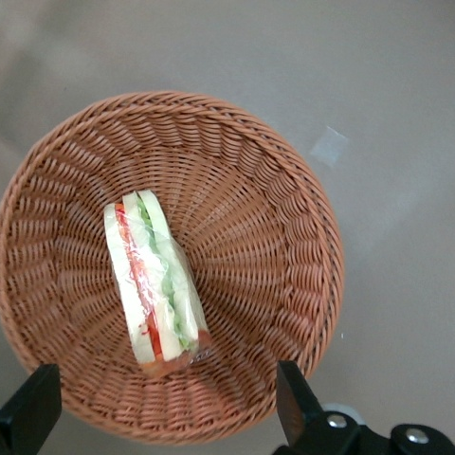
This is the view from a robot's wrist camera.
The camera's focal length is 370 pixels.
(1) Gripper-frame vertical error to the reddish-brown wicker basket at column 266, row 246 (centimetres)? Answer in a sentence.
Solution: Moving 1.2cm up aligns it.
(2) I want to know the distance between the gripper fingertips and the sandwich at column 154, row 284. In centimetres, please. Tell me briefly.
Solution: 9.7cm, roughly.
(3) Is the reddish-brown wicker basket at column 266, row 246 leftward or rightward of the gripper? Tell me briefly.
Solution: Right, no doubt.
